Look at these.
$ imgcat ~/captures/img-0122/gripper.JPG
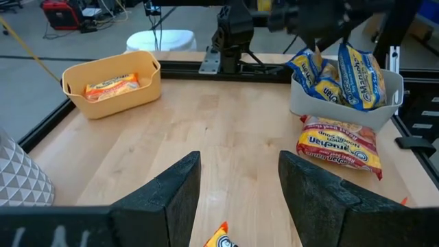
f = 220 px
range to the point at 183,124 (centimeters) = 47.3
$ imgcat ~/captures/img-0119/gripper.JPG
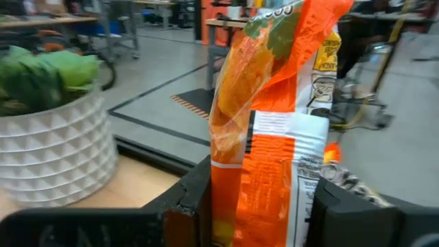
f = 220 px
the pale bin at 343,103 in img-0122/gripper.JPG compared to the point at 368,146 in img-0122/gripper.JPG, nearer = point at 368,146 in img-0122/gripper.JPG
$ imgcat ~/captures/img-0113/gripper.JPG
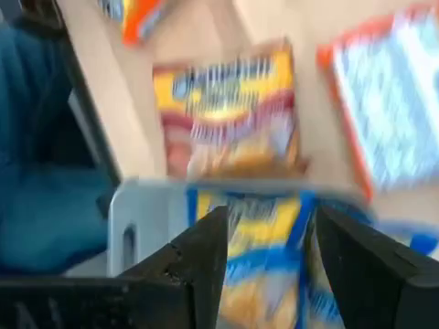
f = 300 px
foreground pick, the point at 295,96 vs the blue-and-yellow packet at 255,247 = blue-and-yellow packet at 255,247
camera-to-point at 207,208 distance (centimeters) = 24.1
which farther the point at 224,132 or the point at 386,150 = point at 224,132
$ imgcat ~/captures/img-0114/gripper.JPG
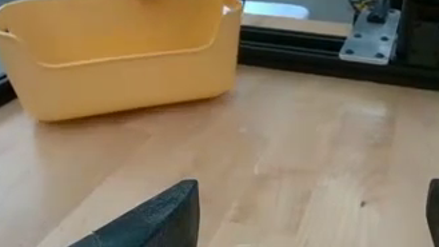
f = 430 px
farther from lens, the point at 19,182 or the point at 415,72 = point at 415,72
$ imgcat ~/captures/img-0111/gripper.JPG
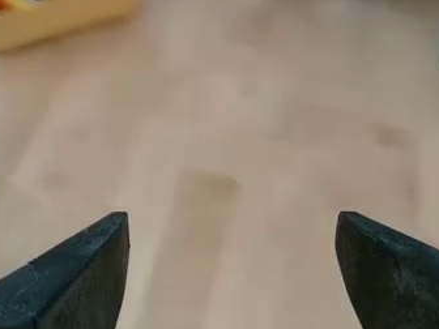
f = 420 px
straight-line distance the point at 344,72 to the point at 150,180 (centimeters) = 21.0
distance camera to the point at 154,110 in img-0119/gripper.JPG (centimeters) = 222.4
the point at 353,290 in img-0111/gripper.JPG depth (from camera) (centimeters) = 9.9
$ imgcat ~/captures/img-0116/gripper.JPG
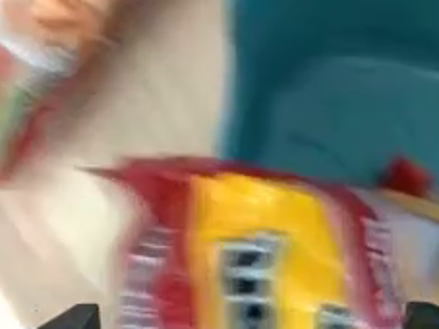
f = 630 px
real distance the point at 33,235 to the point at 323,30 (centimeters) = 10.8
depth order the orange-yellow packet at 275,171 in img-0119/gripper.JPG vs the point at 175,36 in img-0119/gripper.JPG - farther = point at 175,36 in img-0119/gripper.JPG
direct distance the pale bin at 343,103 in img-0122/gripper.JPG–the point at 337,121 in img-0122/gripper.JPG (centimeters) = 4.6
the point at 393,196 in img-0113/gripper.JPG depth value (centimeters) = 24.0
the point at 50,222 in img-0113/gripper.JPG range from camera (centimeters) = 55.5
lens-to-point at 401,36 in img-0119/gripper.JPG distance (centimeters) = 222.5
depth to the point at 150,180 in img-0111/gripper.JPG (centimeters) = 34.5
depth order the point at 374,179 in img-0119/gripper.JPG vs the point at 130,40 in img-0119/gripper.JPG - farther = point at 130,40 in img-0119/gripper.JPG
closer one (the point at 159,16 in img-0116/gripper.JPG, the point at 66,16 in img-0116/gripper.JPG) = point at 66,16 in img-0116/gripper.JPG
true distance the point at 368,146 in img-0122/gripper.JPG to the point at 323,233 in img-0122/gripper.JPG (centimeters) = 37.1
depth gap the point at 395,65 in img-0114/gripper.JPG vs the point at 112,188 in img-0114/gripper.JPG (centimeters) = 10.5
